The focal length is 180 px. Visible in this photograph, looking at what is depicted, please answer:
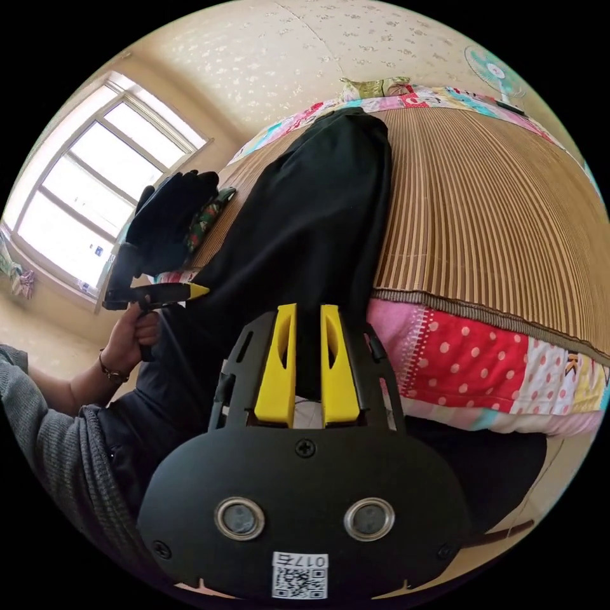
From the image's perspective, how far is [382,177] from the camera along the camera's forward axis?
0.880 feet

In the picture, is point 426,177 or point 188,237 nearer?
point 426,177

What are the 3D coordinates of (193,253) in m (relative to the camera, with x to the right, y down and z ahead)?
(-0.406, -0.212, 0.552)

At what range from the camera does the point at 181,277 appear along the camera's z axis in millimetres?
550

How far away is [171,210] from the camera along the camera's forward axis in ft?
1.47

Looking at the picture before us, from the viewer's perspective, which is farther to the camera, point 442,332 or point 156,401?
point 156,401

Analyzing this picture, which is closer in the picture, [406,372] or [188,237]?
[406,372]

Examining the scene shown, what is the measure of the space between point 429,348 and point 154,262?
774 mm

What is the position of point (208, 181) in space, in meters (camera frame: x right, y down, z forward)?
(-0.378, -0.511, 0.524)

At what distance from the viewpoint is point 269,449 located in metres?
0.04

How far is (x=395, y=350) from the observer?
0.19 m

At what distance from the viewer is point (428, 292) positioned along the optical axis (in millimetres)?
174

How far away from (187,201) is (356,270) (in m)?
0.65

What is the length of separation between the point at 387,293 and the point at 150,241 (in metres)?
0.68

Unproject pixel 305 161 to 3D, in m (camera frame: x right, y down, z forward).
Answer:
(0.001, -0.423, 0.396)

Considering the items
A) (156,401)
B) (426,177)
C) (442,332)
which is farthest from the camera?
(156,401)

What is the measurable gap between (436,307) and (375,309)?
74 millimetres

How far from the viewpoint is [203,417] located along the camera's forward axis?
1.330ft

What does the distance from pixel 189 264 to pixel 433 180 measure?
0.73 meters

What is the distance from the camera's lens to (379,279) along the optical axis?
0.720 feet

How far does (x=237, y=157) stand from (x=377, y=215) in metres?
1.59

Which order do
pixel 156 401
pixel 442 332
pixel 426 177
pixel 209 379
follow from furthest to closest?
pixel 209 379 → pixel 156 401 → pixel 426 177 → pixel 442 332

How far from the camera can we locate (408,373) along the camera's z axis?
0.586 ft
